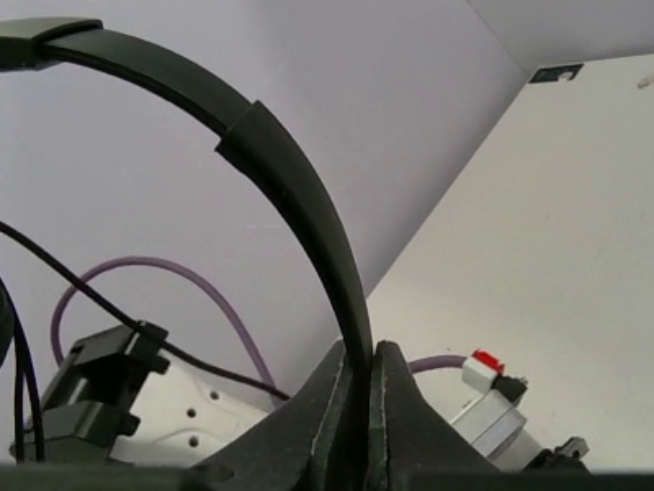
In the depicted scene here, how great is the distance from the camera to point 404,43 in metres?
0.998

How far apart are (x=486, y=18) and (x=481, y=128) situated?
6.85 inches

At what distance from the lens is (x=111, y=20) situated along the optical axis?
2.787 ft

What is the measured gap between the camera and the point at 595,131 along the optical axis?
0.831 meters

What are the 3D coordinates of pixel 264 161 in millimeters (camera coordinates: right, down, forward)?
(-10, -14, 110)

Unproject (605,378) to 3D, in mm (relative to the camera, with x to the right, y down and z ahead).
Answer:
(263, 126, 574)

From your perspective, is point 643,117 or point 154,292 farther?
point 154,292

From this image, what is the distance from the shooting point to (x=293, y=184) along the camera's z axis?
11.3cm

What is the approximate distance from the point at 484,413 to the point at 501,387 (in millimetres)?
20

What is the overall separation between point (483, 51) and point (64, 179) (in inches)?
26.17

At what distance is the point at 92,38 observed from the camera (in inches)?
4.37

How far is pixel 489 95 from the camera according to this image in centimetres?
106.9

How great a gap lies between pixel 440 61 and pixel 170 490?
1055 mm

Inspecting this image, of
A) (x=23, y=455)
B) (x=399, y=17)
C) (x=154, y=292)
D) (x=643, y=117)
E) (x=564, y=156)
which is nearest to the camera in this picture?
(x=23, y=455)

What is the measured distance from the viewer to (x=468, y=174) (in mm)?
1016

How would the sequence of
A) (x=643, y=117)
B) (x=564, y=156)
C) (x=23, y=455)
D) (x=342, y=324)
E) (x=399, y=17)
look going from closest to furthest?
(x=342, y=324) < (x=23, y=455) < (x=643, y=117) < (x=564, y=156) < (x=399, y=17)

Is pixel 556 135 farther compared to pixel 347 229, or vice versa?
pixel 347 229

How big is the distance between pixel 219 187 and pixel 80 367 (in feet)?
1.596

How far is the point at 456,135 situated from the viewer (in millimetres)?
1059

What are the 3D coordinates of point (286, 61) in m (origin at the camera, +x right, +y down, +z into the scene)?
(-0.055, -0.261, 0.939)

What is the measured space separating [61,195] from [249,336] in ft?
1.060

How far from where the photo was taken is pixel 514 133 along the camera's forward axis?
0.990 meters
